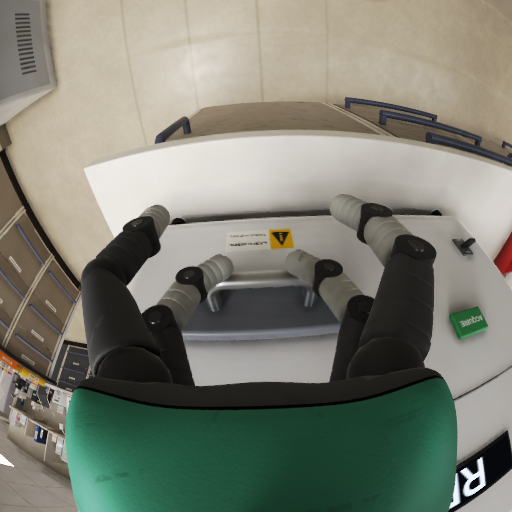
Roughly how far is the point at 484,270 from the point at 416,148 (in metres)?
0.177

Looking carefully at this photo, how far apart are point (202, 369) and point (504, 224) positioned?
2.071 ft

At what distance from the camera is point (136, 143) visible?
1.023m

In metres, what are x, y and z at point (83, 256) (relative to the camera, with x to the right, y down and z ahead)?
(-1.421, 0.004, 1.572)

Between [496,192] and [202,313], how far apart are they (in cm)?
52.0

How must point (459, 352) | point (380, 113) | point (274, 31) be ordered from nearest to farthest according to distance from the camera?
point (459, 352) < point (380, 113) < point (274, 31)

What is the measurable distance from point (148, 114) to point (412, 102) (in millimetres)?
1360

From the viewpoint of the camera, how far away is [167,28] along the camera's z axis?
63.1cm

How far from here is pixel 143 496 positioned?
1.7cm

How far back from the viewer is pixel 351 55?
2.411 ft

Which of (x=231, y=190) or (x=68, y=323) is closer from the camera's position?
(x=231, y=190)

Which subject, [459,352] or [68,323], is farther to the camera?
[68,323]

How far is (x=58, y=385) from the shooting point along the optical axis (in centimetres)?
224.0

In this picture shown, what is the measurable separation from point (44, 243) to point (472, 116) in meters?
3.155

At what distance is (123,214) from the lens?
0.973 ft

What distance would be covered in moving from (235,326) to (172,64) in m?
1.156

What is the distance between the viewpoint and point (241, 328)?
0.157 metres

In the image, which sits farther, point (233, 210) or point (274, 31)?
point (274, 31)

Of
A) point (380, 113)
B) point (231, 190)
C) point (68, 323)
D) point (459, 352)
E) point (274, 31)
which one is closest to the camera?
point (459, 352)

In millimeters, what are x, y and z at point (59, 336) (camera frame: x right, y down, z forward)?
(-1618, 663, 1373)

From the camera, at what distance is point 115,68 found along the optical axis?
2.374ft

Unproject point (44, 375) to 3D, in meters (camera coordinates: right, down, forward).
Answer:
(-1.560, 0.881, 1.063)

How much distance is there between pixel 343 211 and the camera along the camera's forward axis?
11.3 cm
